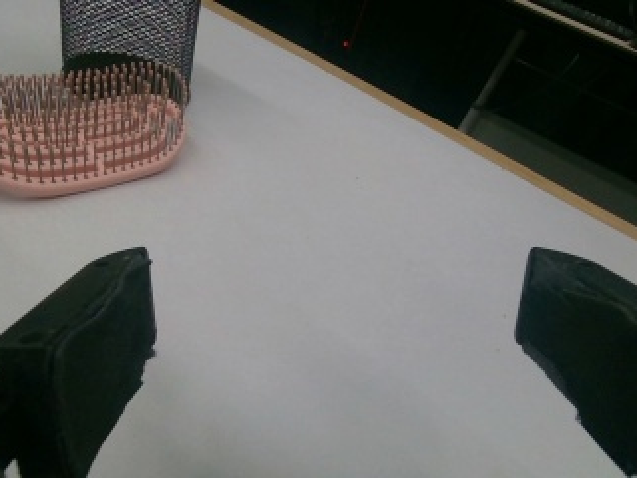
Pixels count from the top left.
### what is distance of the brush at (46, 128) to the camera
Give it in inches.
7.8

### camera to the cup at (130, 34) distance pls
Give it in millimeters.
241

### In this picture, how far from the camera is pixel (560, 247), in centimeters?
31.8

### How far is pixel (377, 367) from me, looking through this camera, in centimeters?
18.3

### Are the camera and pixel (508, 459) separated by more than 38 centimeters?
no

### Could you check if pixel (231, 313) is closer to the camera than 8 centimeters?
no

